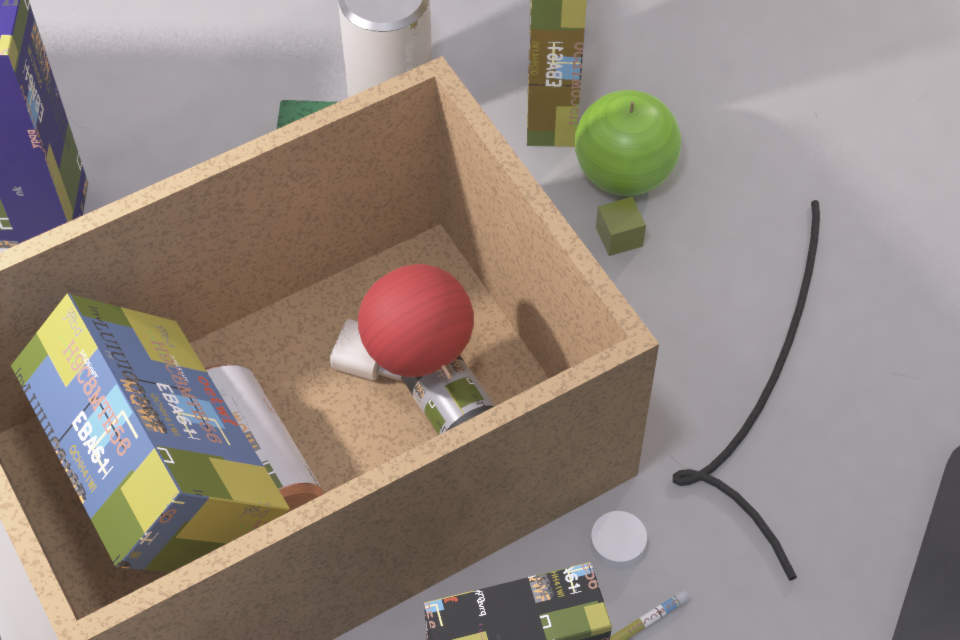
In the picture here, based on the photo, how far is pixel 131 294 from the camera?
3.700 ft

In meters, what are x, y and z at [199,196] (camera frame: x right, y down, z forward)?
(-0.179, -0.079, 1.087)

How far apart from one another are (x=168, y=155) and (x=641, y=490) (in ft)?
1.473

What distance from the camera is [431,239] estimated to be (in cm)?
125.5

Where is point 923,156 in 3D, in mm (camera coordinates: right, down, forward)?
(338, -125, 1299)

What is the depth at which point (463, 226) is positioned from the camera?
1.213m

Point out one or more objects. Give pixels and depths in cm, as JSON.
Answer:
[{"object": "box", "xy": [144, 435], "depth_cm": 98.0}, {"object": "cap", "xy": [618, 540], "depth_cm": 111.5}]

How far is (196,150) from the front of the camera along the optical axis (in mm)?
1304

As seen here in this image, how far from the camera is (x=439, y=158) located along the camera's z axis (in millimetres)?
1193

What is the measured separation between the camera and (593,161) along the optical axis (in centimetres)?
123.8

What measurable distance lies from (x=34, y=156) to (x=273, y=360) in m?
0.215

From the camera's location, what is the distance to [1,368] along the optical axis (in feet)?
3.656

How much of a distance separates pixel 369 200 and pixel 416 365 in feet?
0.492

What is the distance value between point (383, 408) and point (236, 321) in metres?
0.129

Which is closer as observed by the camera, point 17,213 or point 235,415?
point 235,415

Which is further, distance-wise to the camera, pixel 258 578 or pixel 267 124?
pixel 267 124

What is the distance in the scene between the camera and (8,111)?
112.0 centimetres

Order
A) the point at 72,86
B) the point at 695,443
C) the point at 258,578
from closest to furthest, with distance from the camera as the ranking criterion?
the point at 258,578
the point at 695,443
the point at 72,86
